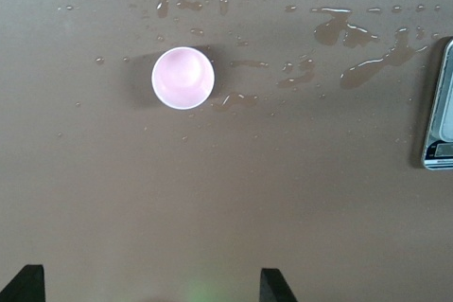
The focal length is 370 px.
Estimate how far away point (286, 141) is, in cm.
57.6
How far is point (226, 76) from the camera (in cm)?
53.8
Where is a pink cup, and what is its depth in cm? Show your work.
Position in the image: (182, 74)
Edge pixels: (151, 78), (214, 78)
Size in the image = 214 - 151 = 63 px
Actual size ~ 7.9 cm
Distance from the camera = focal length * actual size / size in the image = 370 * 7.9 / 63 = 46.4 cm
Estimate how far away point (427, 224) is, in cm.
63.5
